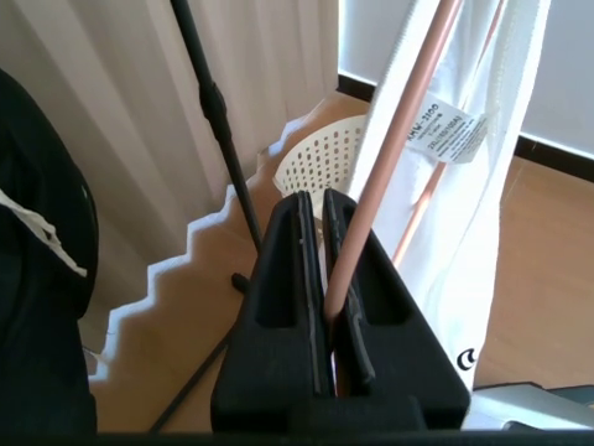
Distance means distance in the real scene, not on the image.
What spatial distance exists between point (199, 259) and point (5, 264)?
90.9 centimetres

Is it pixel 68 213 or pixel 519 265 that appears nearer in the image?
pixel 68 213

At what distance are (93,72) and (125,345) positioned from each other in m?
0.731

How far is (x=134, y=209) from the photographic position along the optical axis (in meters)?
1.032

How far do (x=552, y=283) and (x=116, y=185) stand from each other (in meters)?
1.160

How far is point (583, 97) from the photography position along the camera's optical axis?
1097 mm

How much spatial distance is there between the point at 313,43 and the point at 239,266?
73.0 centimetres

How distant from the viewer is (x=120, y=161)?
36.18 inches

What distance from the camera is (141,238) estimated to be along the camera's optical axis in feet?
3.622

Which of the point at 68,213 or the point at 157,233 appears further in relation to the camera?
the point at 157,233

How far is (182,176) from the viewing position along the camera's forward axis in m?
1.109

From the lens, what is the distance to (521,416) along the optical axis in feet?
2.476

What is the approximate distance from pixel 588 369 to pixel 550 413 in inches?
12.50

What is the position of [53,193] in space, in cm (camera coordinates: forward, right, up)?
(46.5, -28.5, 3.4)

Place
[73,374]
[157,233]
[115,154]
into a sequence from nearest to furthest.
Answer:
1. [73,374]
2. [115,154]
3. [157,233]

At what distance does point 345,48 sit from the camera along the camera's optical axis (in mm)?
1382

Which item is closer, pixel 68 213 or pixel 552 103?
pixel 68 213

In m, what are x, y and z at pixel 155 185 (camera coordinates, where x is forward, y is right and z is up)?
(1.044, -0.369, 0.099)

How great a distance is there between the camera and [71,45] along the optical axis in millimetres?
707

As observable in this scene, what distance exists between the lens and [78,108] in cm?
77.7

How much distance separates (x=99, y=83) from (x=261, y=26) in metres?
0.469

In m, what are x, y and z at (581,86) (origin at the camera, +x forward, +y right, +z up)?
(1.082, 0.745, 0.360)

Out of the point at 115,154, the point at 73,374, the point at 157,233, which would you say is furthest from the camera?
the point at 157,233
